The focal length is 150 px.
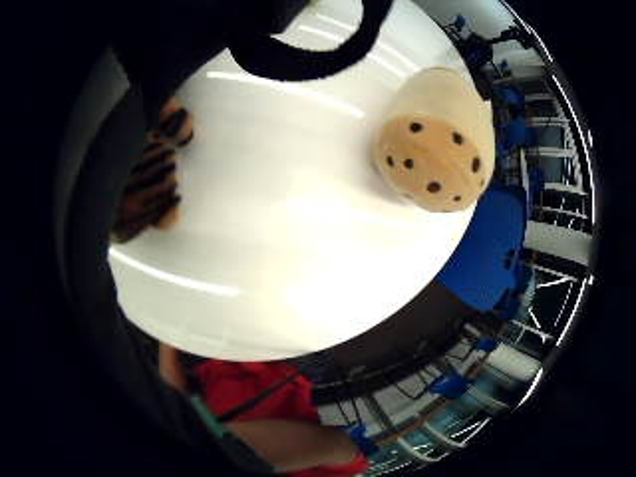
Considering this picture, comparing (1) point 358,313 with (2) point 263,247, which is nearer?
(2) point 263,247

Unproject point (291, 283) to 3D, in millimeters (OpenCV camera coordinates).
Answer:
(-27, 46, 124)

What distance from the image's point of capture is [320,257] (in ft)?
0.42

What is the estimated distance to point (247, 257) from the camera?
108 mm

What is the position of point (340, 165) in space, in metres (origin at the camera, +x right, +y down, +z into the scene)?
(0.015, -0.052, 0.117)

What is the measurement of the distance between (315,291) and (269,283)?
0.138 ft

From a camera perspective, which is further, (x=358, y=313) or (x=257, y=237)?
(x=358, y=313)

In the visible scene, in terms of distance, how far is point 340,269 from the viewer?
0.444ft

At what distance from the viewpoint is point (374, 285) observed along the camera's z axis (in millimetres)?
153

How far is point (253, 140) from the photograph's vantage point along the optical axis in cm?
9.1

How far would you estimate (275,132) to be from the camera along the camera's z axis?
0.10 meters

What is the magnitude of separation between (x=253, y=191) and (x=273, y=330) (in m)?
0.13

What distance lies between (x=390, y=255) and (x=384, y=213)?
0.05 metres

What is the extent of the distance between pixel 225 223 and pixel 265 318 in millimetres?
94

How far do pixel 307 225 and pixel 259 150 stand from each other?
67 mm

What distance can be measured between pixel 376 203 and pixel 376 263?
0.06 m

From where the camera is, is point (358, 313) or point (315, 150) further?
point (358, 313)

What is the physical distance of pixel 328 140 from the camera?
109 millimetres

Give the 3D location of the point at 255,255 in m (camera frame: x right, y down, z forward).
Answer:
(-0.052, 0.020, 0.110)

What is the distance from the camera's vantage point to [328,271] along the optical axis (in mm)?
132

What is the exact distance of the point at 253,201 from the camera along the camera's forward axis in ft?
0.33
